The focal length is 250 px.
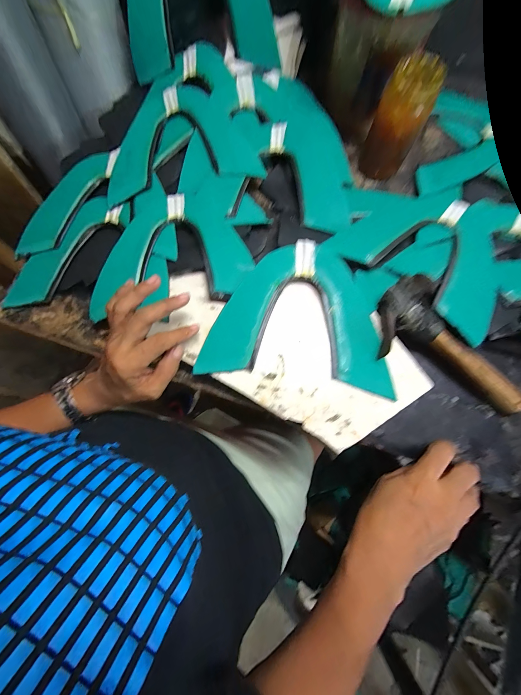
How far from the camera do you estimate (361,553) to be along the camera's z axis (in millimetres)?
226

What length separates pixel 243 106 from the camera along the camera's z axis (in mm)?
364

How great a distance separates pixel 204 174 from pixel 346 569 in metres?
0.479

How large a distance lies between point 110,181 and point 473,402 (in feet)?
1.788

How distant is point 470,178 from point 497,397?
1.015ft

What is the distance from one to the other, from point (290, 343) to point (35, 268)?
34.2 centimetres

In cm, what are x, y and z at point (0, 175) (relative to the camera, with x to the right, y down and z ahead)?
(-46.2, -30.6, 44.6)

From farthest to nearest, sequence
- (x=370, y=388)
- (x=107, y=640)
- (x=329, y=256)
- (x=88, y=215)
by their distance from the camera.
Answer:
1. (x=88, y=215)
2. (x=329, y=256)
3. (x=370, y=388)
4. (x=107, y=640)

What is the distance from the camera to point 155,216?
321 mm

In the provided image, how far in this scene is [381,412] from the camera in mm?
270

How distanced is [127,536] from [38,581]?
0.136 feet

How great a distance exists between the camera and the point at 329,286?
0.969ft

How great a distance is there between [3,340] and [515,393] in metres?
1.318

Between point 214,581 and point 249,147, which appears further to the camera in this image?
point 249,147

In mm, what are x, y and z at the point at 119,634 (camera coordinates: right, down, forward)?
(-71, 145, 127)

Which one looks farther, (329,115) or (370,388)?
(329,115)

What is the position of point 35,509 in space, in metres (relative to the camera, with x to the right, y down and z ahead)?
(-0.135, 0.097, 0.150)

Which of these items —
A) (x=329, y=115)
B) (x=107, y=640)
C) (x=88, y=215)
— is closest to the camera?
(x=107, y=640)

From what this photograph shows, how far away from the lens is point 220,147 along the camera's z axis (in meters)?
0.351

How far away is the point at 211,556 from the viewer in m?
0.304

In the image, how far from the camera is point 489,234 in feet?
1.065

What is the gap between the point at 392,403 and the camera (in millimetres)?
272
